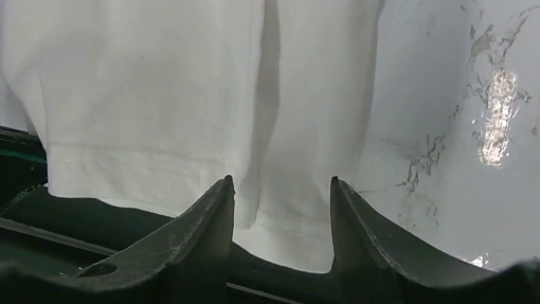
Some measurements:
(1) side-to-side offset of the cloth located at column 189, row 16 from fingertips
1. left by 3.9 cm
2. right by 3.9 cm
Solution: 1
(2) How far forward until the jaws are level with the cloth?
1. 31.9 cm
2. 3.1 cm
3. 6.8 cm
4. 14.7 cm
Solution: 3
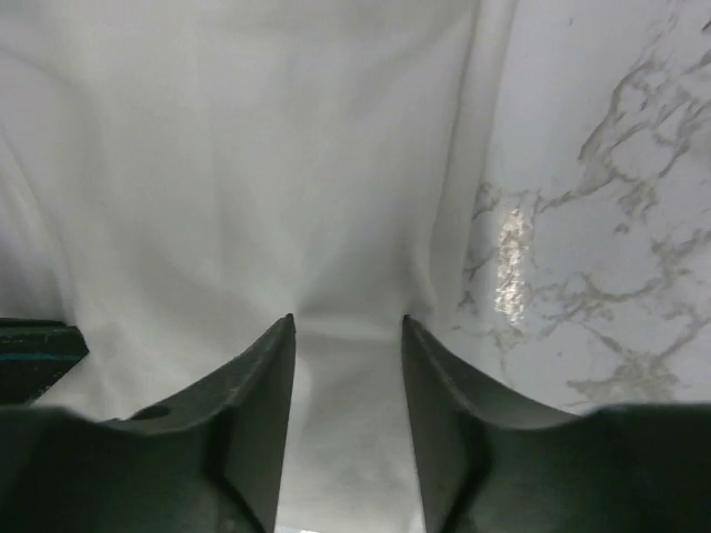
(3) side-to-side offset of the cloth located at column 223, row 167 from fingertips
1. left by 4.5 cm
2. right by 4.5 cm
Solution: 1
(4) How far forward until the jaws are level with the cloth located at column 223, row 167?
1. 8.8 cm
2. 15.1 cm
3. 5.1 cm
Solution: 3
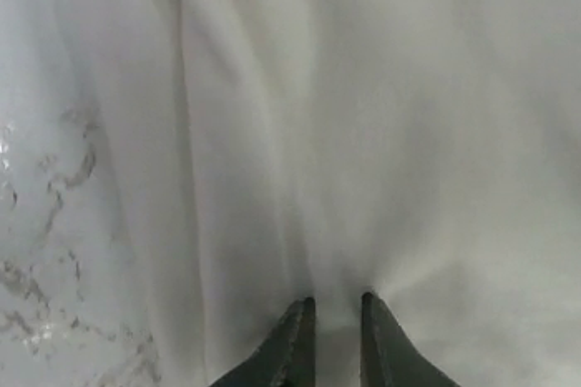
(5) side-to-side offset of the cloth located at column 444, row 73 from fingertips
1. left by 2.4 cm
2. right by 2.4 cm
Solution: 2
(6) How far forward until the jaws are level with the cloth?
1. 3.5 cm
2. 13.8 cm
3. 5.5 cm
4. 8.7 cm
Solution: 1
